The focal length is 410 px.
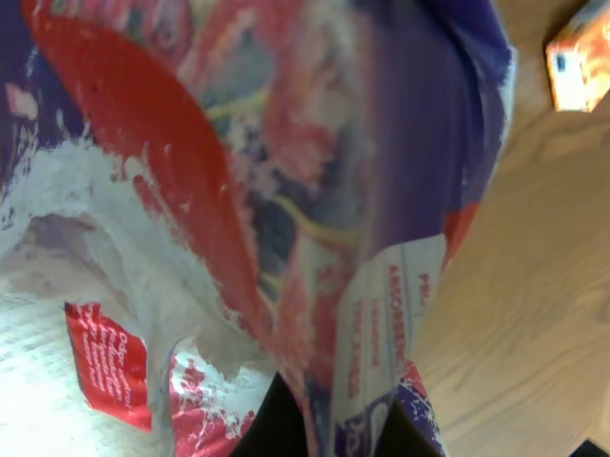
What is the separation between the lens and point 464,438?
36.3 centimetres

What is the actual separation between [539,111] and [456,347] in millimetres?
185

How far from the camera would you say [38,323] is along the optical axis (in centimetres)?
15.4

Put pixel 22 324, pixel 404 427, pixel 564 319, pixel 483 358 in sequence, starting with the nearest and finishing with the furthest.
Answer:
pixel 404 427
pixel 22 324
pixel 483 358
pixel 564 319

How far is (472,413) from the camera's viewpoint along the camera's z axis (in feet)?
1.175

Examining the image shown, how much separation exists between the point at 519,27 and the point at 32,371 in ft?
1.025

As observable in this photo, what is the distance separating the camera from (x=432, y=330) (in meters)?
0.291

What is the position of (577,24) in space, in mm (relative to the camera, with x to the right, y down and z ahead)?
(183, -137, 268)

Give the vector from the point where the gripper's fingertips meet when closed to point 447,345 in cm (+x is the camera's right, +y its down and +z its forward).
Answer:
(10.5, 5.4, 21.2)

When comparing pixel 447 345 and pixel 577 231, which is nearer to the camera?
pixel 447 345

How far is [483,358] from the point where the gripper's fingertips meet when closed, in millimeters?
299

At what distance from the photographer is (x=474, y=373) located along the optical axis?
0.342 m

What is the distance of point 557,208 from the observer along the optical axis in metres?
0.341

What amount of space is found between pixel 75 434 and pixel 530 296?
350 mm

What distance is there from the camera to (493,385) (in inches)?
14.44

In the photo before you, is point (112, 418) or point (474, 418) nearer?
point (112, 418)

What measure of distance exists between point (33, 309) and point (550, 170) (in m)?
0.347

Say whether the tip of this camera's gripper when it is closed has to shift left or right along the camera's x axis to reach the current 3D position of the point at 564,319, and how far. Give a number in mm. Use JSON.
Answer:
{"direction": "right", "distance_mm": 265}

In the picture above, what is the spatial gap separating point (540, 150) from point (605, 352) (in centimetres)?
36.7

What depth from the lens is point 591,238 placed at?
396 mm

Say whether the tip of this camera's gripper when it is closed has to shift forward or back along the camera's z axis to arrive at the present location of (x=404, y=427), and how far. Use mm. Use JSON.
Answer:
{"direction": "back", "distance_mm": 36}

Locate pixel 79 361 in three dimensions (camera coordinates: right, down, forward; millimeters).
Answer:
(-87, 52, 162)

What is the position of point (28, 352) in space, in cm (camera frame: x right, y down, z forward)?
(-10.2, 4.6, 15.5)

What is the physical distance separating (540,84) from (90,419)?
13.00 inches

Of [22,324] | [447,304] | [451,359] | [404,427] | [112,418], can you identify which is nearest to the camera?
[404,427]

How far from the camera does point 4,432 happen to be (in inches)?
6.23

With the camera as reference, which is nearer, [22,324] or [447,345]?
[22,324]
